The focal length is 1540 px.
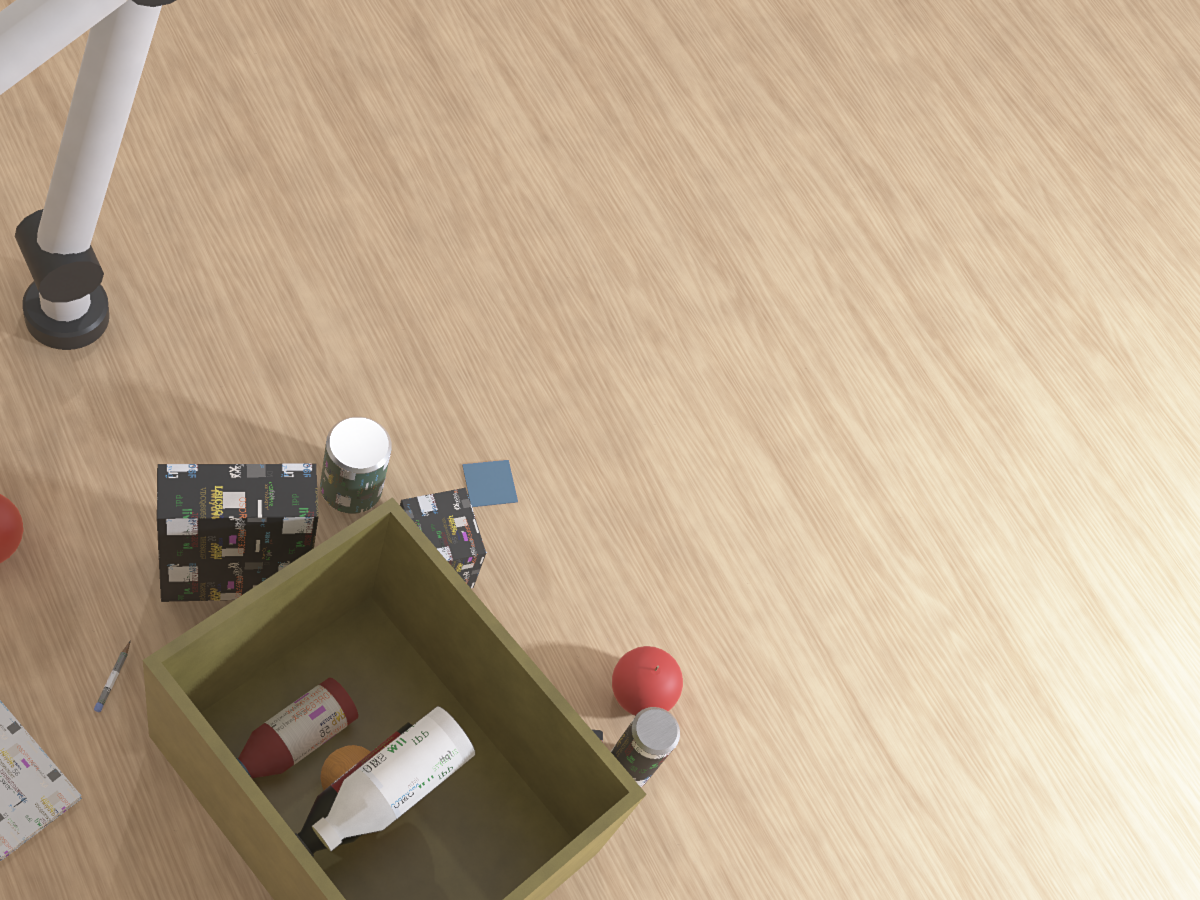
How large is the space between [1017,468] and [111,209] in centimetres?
123.5

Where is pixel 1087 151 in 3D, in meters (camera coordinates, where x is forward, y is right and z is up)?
(2.409, 0.764, 0.468)

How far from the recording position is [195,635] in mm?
1478

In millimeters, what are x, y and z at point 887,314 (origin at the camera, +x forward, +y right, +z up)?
(2156, 403, 190)

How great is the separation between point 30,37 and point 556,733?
2.722 ft

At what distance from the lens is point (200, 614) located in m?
1.720

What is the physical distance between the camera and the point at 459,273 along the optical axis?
2.027m

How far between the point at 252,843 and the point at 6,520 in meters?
0.450

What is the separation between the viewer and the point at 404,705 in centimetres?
171.8

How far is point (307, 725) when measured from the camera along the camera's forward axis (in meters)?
1.627

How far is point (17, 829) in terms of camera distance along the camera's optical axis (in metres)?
1.555

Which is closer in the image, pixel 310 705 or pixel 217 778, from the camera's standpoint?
pixel 217 778

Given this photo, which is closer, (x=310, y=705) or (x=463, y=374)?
(x=310, y=705)

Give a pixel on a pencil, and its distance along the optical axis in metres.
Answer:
(112, 679), 1.655 metres

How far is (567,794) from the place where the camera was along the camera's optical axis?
5.339 feet

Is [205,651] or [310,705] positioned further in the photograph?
[310,705]

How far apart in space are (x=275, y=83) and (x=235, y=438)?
563 mm

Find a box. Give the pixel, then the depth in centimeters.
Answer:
(231, 526), 157.5 centimeters

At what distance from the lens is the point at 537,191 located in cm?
212.4
